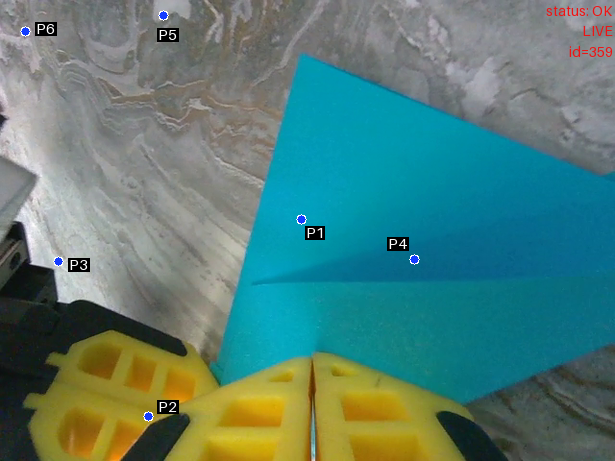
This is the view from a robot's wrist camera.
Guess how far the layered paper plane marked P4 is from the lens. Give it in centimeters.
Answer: 7.2 cm
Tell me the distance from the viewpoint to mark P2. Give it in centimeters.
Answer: 10.5 cm
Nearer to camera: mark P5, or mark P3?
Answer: mark P5
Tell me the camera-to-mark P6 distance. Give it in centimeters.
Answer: 20.3 cm
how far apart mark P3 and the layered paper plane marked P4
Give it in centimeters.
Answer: 22.9 cm
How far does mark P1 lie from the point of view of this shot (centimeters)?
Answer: 9.2 cm
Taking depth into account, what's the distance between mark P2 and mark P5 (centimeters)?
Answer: 12.5 cm
